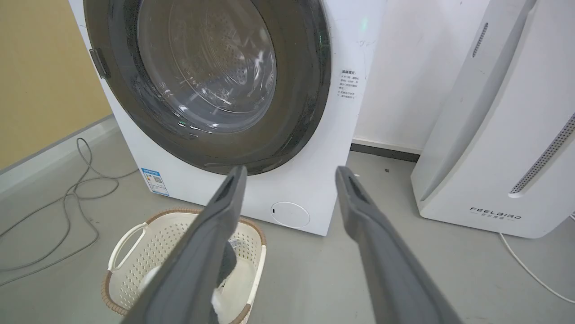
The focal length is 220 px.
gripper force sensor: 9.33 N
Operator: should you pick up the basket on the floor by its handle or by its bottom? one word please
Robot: handle
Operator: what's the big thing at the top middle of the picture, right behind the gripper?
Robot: it's a front-loading washing machine.
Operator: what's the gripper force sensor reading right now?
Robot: the gripper force sensor reads 9.33 N.
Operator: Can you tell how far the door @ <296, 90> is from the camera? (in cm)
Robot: ~37.0 cm
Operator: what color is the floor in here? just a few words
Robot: plain grey
